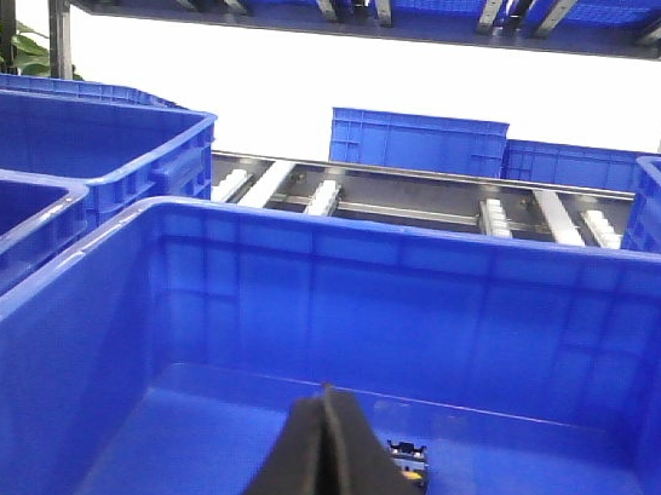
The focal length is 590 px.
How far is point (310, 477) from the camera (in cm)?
8.4
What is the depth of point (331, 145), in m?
1.483
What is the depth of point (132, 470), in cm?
44.0
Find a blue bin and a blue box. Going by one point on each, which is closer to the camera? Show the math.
Blue bin: at (373, 138), depth ≈ 146.1 cm
Blue box: at (23, 139), depth ≈ 84.9 cm
Comparison: 84.9 < 146.1
Answer: blue box
